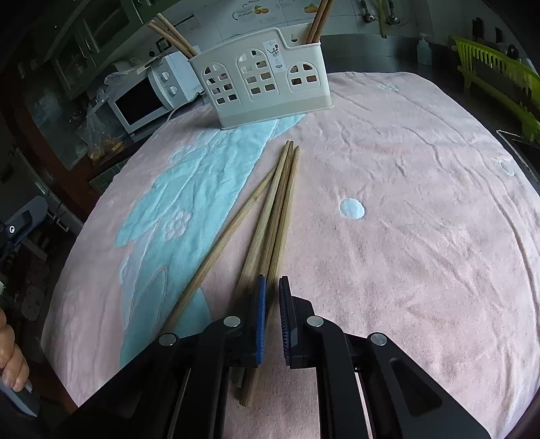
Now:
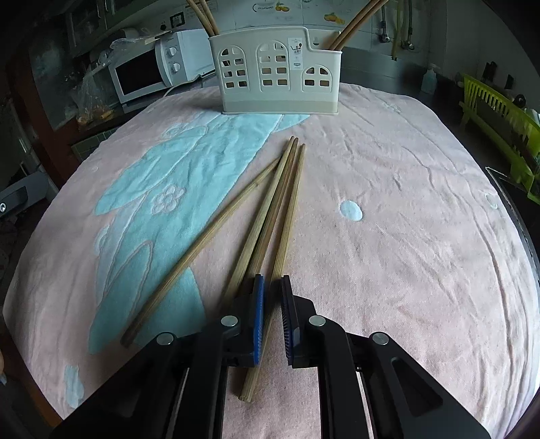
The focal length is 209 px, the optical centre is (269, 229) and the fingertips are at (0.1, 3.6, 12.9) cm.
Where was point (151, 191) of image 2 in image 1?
[162, 219]
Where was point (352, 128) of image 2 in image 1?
[349, 118]
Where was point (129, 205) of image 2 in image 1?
[144, 235]
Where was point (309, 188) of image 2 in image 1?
[307, 192]
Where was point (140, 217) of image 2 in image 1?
[155, 244]
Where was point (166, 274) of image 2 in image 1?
[180, 294]
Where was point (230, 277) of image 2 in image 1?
[234, 290]
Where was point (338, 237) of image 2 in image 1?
[339, 240]
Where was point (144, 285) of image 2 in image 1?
[163, 307]
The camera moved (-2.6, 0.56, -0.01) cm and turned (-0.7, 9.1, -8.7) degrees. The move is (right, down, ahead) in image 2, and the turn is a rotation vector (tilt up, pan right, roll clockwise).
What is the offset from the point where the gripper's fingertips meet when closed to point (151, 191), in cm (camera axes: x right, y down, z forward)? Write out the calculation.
In image 1: (162, 219)
Lens distortion: too large to triangulate
Depth ~ 20.1 cm
Right of the camera ~ -13.1 cm
Down from the camera ~ -4.3 cm
Offset = (right, down, depth) - fingertips = (-13.1, -4.3, 20.1) - (0.1, 3.6, 12.9) = (-13.2, -7.9, 7.2) cm
Between the fingers? no
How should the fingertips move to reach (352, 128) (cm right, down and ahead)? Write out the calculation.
In image 1: (349, 118)
Lens distortion: too large to triangulate
Depth ~ 24.9 cm
Right of the camera ~ 11.6 cm
Down from the camera ~ -14.1 cm
Offset = (right, down, depth) - fingertips = (11.6, -14.1, 24.9) - (0.1, 3.6, 12.9) = (11.5, -17.7, 12.0) cm
Between the fingers? no
